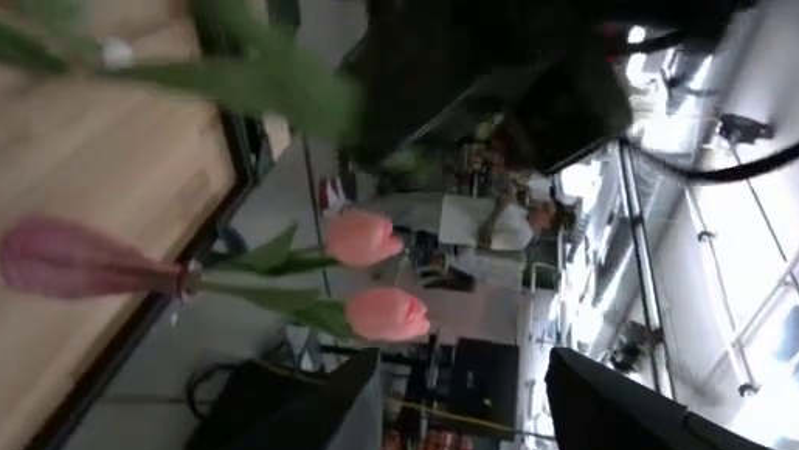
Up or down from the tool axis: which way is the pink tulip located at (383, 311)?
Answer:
Down.
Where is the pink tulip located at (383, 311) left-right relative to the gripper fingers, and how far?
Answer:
Left by 3.5 cm.
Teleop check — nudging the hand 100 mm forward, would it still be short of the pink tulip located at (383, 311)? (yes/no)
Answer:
Yes.
